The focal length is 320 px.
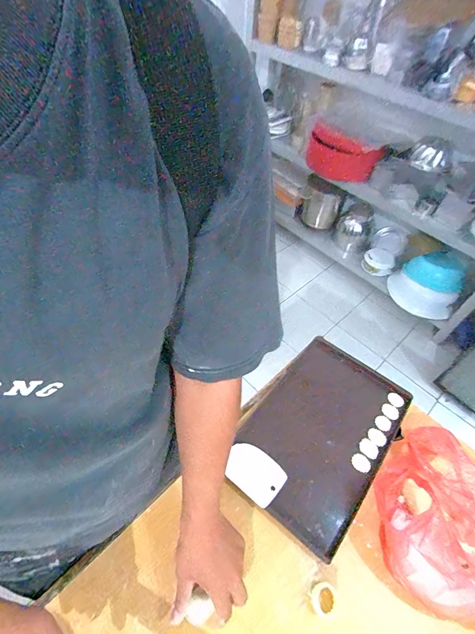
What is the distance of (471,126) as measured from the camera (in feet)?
4.248

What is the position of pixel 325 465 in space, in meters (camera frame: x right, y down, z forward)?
(0.168, 0.284, 0.616)

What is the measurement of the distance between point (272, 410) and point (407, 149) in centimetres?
144.9

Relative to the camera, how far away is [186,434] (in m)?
0.410

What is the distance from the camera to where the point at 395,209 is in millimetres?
1645

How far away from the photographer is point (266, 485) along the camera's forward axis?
573mm

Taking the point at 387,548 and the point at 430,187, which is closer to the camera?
the point at 387,548

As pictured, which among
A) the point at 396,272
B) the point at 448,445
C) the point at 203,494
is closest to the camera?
the point at 203,494

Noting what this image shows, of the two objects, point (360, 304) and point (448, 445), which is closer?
point (448, 445)

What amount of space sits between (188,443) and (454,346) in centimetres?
169.7

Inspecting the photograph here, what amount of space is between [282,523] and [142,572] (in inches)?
9.14

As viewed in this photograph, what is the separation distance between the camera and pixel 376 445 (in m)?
0.638

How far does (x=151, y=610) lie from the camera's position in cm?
47.1

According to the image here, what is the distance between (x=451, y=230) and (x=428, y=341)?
58.2 centimetres

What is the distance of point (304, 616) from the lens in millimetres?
484

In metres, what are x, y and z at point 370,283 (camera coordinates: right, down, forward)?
(0.780, -0.198, 1.891)

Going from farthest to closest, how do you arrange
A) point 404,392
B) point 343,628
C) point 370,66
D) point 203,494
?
point 370,66
point 404,392
point 343,628
point 203,494

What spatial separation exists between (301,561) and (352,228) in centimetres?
176.9

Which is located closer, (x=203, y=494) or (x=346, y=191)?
(x=203, y=494)

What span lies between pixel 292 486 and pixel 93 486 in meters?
0.399

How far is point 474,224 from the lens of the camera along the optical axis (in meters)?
1.522

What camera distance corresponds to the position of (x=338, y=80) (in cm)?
146.2

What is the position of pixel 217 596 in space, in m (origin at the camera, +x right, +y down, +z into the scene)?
(-0.027, 0.374, 0.430)
